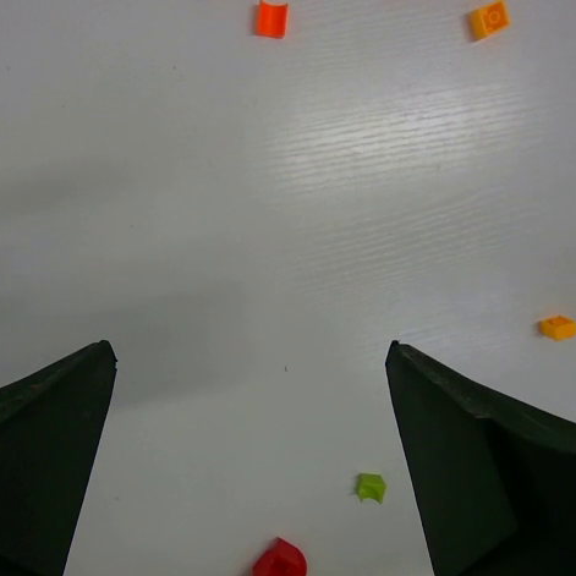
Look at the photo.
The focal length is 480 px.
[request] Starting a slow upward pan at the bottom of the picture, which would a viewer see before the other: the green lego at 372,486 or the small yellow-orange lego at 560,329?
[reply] the green lego
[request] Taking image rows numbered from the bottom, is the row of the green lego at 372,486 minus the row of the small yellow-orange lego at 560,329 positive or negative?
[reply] negative
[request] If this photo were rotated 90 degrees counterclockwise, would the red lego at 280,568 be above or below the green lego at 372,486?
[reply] below
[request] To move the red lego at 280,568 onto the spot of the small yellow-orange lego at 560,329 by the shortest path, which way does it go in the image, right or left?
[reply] right
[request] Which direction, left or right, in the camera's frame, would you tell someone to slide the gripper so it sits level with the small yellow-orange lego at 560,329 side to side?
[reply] right
